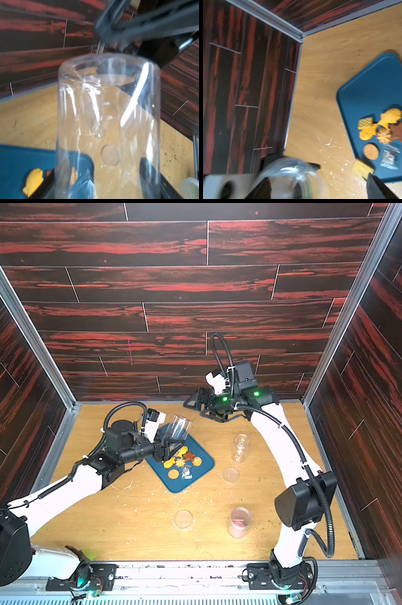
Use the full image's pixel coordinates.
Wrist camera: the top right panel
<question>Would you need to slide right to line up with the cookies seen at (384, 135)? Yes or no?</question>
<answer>yes</answer>
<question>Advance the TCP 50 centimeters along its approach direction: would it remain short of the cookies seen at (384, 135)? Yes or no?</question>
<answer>no</answer>
